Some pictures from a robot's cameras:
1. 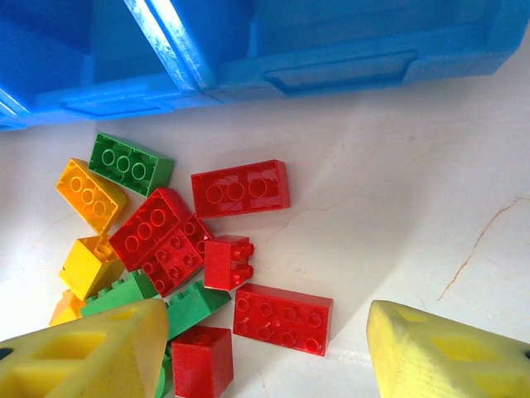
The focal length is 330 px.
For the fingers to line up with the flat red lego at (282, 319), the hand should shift 10 mm to the right.
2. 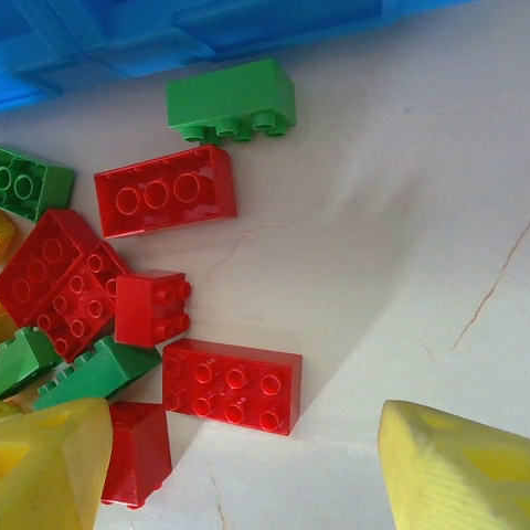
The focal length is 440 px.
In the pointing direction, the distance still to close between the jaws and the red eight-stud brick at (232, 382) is 79 mm.
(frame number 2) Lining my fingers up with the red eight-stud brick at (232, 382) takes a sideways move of 5 mm to the left.
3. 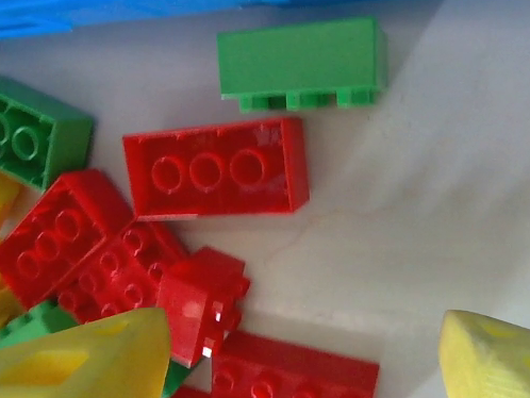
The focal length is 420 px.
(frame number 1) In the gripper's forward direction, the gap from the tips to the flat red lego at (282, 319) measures 83 mm.
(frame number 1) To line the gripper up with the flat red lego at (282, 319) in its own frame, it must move 91 mm down.
